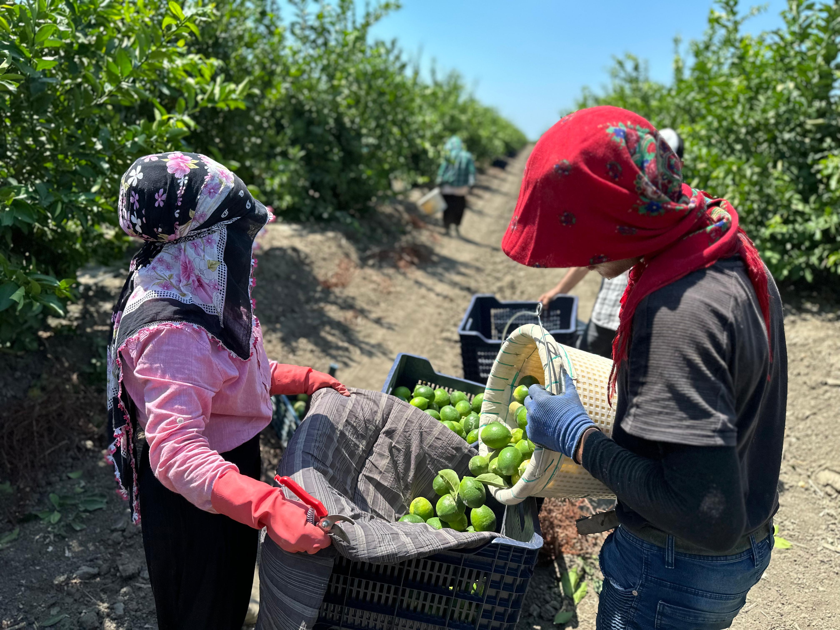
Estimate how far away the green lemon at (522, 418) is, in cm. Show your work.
Opposite edges: (522, 405), (523, 431)
Physical size ≈ 10.1 cm
Size in the image = √((523 - 522)² + (431 - 405)²) = 26 px
Focal length ≈ 580 px
Distance = focal length · physical size / size in the image = 580 · 10.1 / 26 = 225.3 cm
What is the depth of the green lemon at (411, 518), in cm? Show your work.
Opposite edges: (399, 518), (425, 520)
Physical size ≈ 9.5 cm
Size in the image = √((425 - 399)² + (520 - 518)²) = 26 px
Distance = focal length · physical size / size in the image = 580 · 9.5 / 26 = 211.9 cm
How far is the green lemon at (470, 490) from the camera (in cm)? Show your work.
Opposite edges: (471, 476), (471, 508)
Physical size ≈ 11.5 cm
Size in the image = 508 - 476 = 32 px
Distance = focal length · physical size / size in the image = 580 · 11.5 / 32 = 208.4 cm
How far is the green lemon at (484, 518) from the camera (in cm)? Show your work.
Opposite edges: (483, 504), (483, 531)
Physical size ≈ 9.9 cm
Size in the image = 531 - 504 = 27 px
Distance = focal length · physical size / size in the image = 580 · 9.9 / 27 = 212.7 cm
